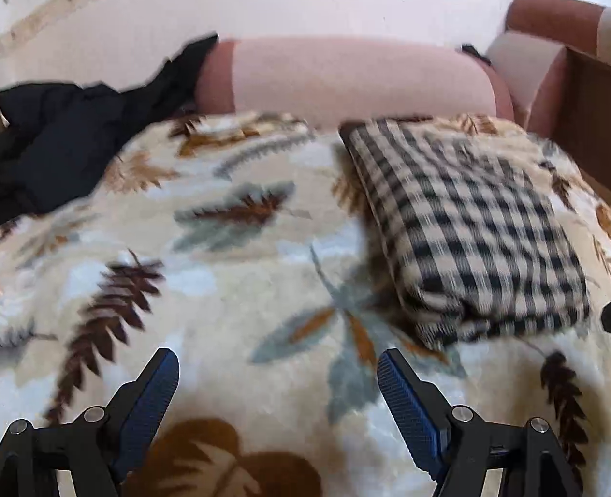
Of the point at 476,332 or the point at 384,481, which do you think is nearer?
the point at 384,481

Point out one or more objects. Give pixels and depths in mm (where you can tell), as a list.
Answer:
- dark crumpled garment (64,146): 352 mm
- brown cardboard box (610,117)
- pink armchair (572,45)
- leaf-patterned blanket (233,287): 241 mm
- pink bolster (344,79): 566 mm
- folded black-and-cream checked garment (470,233): 207 mm

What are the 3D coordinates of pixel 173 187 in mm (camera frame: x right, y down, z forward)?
(-183, -88, 383)

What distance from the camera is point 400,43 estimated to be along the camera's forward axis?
1.893 ft

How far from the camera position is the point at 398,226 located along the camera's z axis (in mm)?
232

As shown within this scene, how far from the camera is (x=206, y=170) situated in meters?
0.428

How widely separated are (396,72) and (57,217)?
71.3 centimetres

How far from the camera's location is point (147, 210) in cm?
33.6

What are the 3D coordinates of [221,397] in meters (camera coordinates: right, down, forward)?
(-0.052, 0.093, 0.166)

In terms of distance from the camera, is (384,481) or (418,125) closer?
(384,481)

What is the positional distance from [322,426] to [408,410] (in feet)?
0.303

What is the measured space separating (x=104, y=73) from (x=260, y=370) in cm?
100.5

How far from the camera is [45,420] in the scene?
0.406ft

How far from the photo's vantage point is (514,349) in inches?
7.39

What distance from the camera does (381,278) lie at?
0.255 metres

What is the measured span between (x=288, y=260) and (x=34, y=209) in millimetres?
431

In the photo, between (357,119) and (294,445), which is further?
(357,119)

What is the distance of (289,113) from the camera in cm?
58.7
